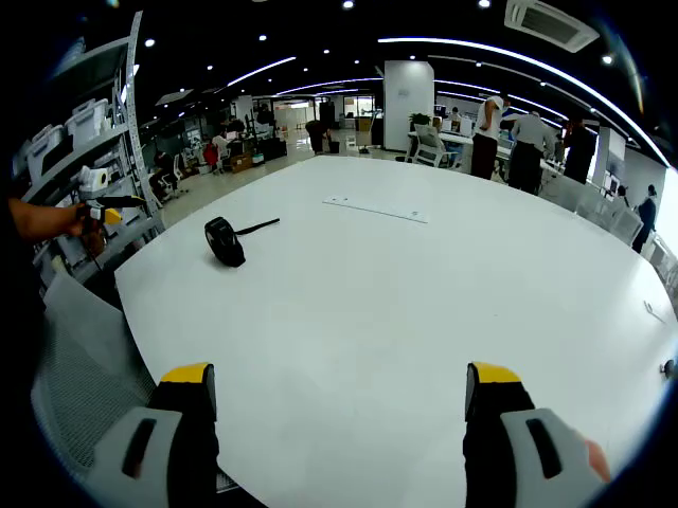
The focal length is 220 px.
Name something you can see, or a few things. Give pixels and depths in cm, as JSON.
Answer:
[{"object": "tape measure", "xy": [225, 241], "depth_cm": 38.2}]

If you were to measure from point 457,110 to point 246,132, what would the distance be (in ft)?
18.48

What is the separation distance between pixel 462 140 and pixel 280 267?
3074 mm

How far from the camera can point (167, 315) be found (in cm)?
30.4

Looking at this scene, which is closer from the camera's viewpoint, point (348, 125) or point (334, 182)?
point (334, 182)

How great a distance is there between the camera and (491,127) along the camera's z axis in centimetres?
174.4

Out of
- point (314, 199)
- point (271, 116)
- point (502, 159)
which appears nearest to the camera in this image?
point (314, 199)

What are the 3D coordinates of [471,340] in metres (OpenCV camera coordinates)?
(0.174, 0.105, 0.254)

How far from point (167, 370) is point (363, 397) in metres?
0.27

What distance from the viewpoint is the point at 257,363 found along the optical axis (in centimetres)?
24.7

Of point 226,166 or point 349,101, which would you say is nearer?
point 226,166

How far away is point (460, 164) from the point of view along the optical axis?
2.52 m

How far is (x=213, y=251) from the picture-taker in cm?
42.8

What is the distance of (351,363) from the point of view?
0.813 feet

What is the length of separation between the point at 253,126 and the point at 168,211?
283.2 cm

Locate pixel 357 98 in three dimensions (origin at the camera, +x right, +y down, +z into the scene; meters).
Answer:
(0.410, -4.601, 5.070)

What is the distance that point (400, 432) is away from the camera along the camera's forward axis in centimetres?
17.5

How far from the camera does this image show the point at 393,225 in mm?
500
